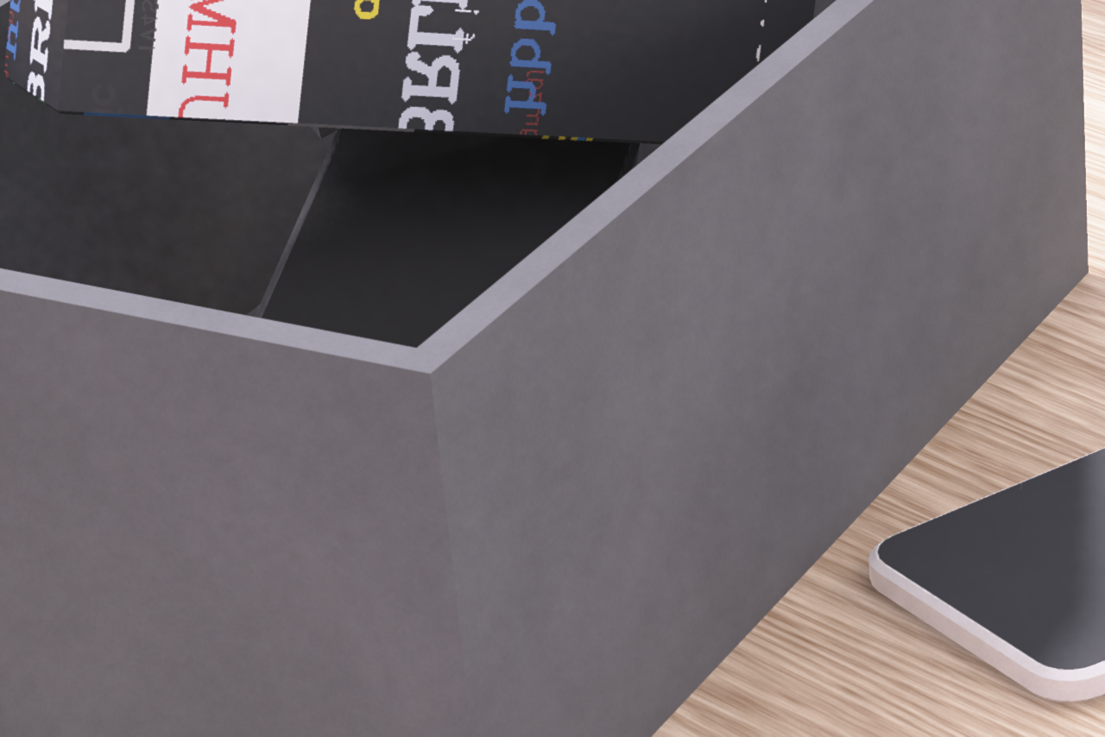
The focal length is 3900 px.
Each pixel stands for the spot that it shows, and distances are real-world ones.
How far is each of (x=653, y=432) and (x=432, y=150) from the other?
14.2cm

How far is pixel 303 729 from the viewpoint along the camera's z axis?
77.9 centimetres

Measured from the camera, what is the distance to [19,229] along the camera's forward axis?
92.2 cm

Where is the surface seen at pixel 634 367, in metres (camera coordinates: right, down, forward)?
(0.017, 0.000, 0.789)

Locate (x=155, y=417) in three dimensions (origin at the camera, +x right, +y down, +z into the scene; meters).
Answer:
(-0.077, 0.010, 0.761)

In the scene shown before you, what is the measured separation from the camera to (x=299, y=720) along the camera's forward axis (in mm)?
778

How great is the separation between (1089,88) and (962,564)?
0.910 feet

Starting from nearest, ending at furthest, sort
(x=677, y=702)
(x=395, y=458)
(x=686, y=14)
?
(x=395, y=458) → (x=677, y=702) → (x=686, y=14)

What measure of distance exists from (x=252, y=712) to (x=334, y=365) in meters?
0.090

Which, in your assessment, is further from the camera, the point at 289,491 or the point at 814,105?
the point at 814,105

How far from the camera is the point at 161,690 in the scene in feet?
2.609

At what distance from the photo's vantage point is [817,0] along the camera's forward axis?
99.4 cm

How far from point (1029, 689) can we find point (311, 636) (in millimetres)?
160

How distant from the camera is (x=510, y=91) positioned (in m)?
0.876

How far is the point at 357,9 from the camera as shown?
0.857 m

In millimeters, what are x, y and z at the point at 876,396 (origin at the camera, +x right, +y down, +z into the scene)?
(75, 6, 896)

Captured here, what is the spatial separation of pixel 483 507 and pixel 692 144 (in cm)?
10.0

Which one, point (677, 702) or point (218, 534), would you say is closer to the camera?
point (218, 534)

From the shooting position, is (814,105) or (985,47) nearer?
(814,105)

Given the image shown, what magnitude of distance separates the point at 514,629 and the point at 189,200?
251 mm

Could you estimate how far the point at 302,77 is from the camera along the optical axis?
85.6 centimetres

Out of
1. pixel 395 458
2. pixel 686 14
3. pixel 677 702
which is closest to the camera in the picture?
pixel 395 458

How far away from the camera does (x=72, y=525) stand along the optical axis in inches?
30.97
